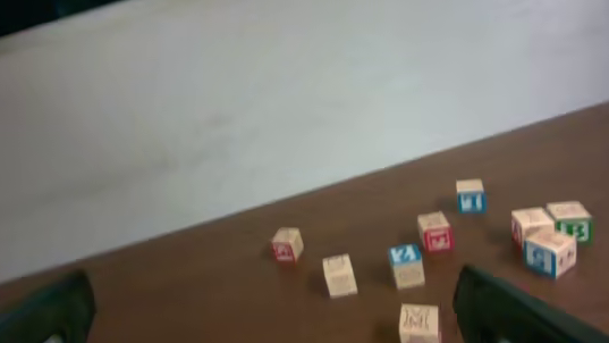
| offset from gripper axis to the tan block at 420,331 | right by 119 mm, then down by 190 mm |
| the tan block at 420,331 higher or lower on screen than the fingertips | lower |
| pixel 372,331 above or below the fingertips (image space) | below |
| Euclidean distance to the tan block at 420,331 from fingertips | 262 mm |
